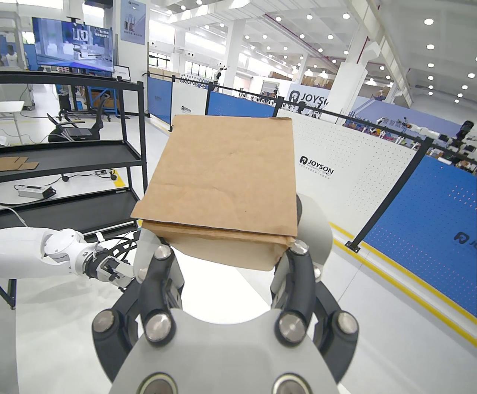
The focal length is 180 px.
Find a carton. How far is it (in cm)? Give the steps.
Location: (223, 194)
Edges: (146, 190), (295, 194)
Size in the image = √((295 − 146)² + (194 − 190)²) = 149 px
Real size ≈ 7.8 cm
Depth = focal length × real size ÷ size in the image = 180 × 7.8 ÷ 149 = 9.4 cm
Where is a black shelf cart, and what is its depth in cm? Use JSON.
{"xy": [75, 157], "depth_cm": 77.9}
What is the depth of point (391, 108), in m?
4.582
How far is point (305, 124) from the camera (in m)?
1.645
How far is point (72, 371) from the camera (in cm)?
32.6
